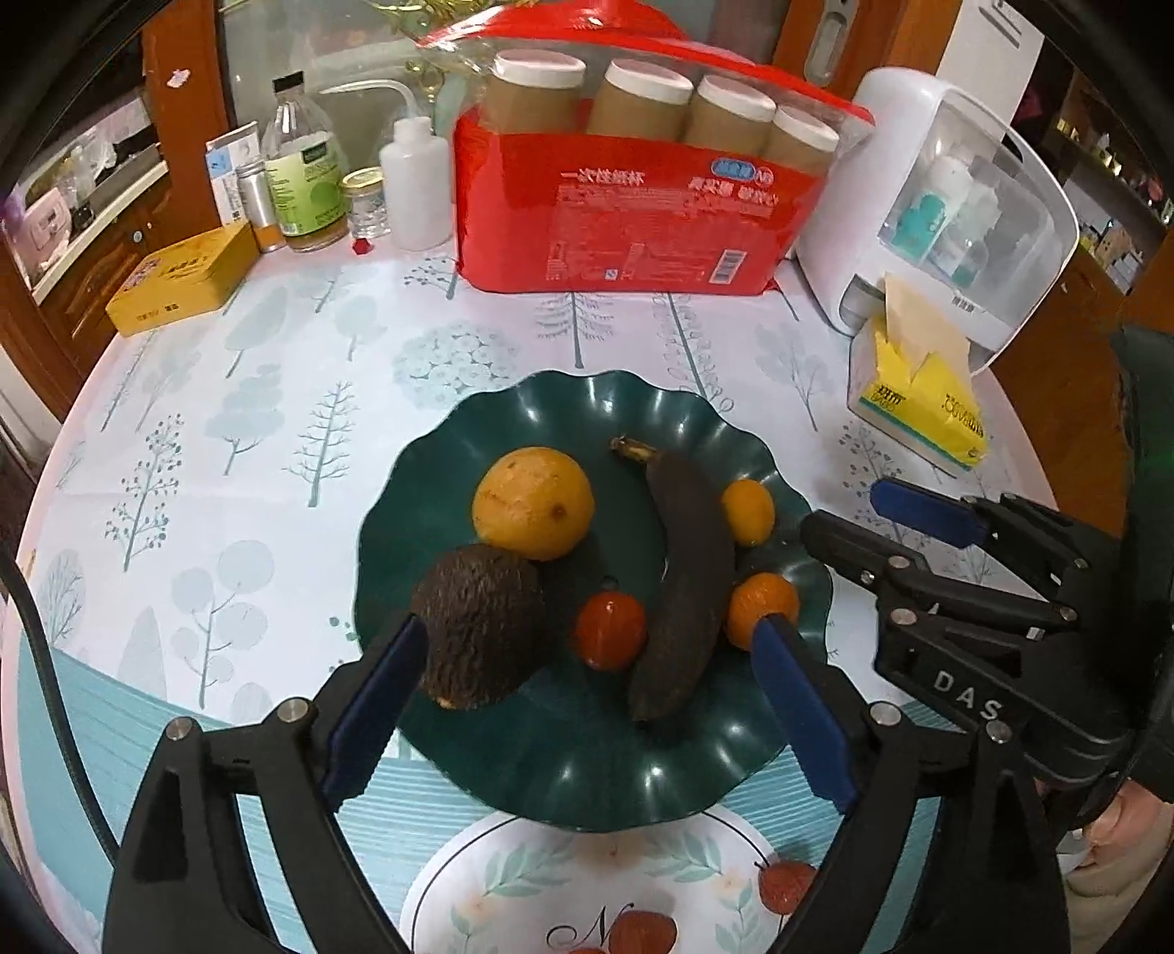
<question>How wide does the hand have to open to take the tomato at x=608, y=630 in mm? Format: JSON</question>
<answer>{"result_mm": 32}</answer>
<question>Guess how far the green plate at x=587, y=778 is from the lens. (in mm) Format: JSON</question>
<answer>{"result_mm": 173}</answer>
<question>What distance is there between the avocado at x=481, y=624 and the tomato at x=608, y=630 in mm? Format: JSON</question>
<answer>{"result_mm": 56}</answer>
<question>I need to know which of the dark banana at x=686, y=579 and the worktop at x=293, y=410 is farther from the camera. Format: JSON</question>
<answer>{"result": "worktop"}</answer>
